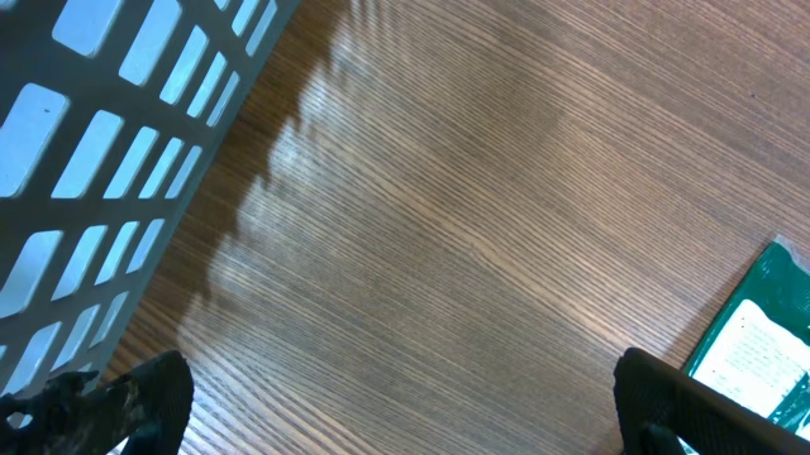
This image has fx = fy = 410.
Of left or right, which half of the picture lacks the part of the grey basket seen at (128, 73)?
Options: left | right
right
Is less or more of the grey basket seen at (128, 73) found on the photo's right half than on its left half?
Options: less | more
less
